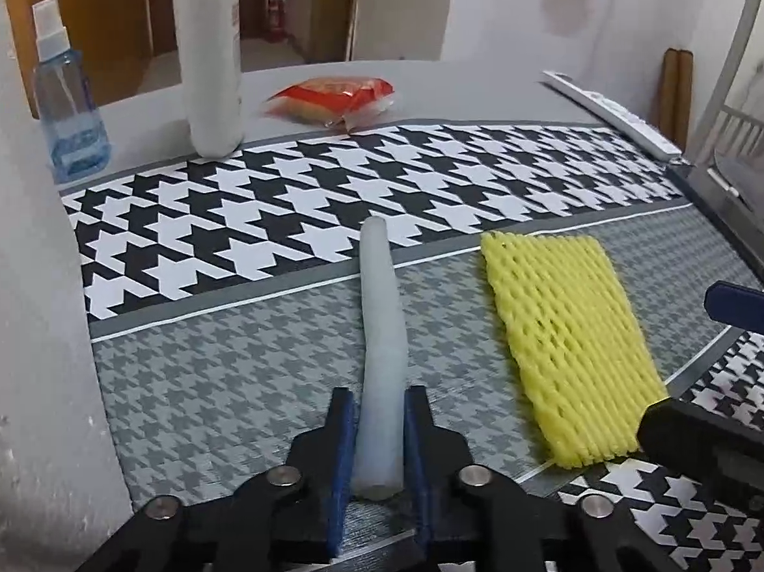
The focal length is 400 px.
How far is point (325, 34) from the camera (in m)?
2.229
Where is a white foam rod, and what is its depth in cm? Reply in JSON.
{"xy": [382, 323], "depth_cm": 14.9}
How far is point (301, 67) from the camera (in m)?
0.351
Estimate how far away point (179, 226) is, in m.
0.185
